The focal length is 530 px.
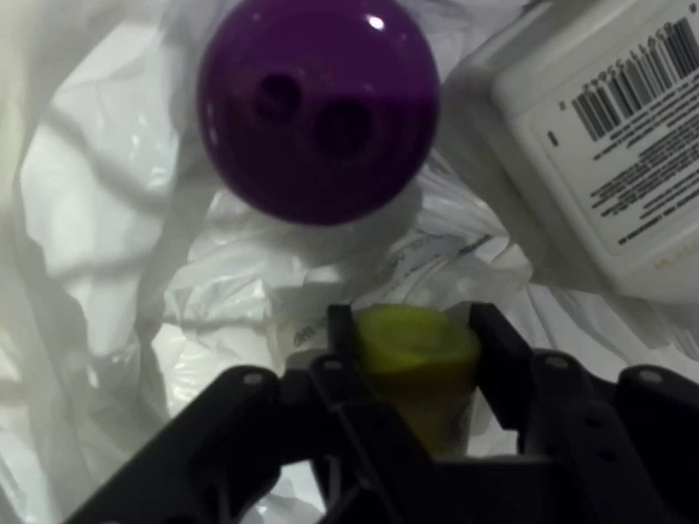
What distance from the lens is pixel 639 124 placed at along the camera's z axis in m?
0.12

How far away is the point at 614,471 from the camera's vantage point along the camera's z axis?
0.283 feet

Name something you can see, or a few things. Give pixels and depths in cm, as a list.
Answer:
- white bottle (641,153): 12.6 cm
- yellow-green tub (419,375): 13.9 cm

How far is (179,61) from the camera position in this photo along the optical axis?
11.0 cm

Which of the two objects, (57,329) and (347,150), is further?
(57,329)

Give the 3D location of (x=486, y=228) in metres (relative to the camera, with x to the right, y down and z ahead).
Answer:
(0.040, -0.010, 0.159)

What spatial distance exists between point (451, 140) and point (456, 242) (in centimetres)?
3.0

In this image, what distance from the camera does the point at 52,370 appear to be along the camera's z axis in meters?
0.14

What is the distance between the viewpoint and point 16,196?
0.13 meters

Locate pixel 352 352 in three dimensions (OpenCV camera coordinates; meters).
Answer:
(0.000, 0.023, 0.136)

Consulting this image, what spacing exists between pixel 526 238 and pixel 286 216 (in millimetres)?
88

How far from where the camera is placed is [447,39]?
0.459 ft

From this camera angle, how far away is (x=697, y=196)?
0.432 ft

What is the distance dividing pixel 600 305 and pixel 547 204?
59mm

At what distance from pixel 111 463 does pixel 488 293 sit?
13.4cm

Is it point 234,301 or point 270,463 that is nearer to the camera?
point 270,463

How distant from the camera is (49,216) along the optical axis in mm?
133

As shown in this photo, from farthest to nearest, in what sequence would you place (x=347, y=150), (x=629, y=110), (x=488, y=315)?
(x=488, y=315)
(x=629, y=110)
(x=347, y=150)
